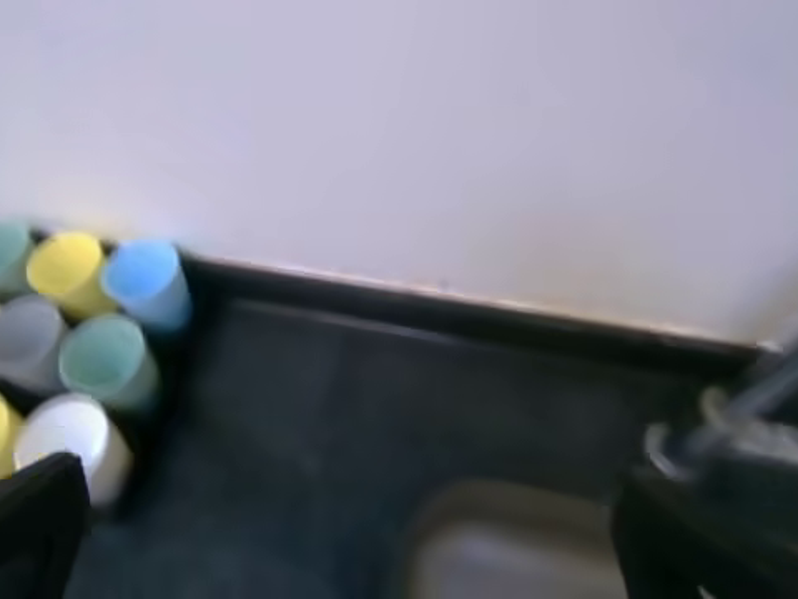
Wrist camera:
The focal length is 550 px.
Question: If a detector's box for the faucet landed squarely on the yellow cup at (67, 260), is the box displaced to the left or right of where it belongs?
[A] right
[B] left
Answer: [B]

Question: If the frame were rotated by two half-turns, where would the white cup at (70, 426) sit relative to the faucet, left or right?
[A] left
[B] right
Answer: [A]

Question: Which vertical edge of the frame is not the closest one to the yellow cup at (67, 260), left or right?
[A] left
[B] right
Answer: [B]

